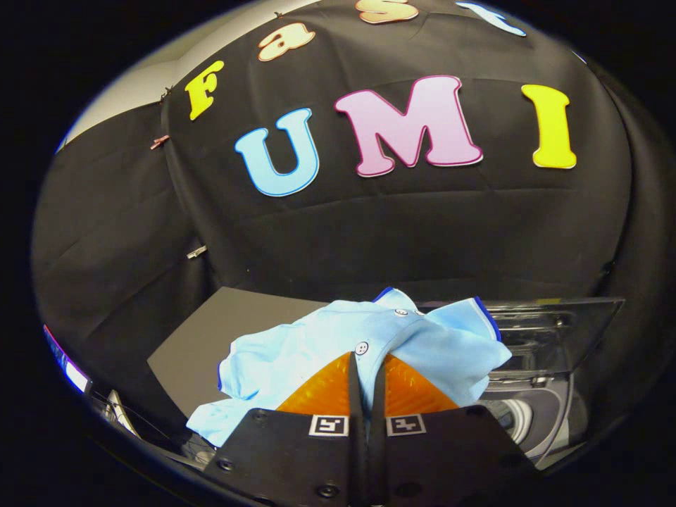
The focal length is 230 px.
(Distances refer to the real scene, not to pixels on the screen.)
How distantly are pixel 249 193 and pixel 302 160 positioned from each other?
0.287 metres

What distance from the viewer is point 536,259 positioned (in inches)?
21.94

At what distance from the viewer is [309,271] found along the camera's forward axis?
985 millimetres

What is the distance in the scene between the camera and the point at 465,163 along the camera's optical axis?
1.716 feet

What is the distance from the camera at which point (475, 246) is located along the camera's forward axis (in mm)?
644

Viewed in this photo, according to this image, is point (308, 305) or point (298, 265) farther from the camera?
point (298, 265)

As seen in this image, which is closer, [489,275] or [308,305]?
[308,305]

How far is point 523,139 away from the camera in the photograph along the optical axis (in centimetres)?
39.7

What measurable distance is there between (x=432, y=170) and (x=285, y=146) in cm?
48.7

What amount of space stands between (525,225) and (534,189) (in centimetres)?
13.8

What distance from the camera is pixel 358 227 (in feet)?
2.575

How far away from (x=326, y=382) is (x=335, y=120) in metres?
0.738

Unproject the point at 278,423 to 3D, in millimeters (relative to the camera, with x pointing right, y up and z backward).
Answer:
(-25, -70, -60)

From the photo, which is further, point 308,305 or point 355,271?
point 355,271

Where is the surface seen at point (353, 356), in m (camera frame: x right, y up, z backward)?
(0.008, -0.072, -0.127)

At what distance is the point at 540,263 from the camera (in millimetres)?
555

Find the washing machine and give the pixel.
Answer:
(532,415)

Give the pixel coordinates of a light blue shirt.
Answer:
[342,338]

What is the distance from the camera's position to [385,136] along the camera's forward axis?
57.8cm
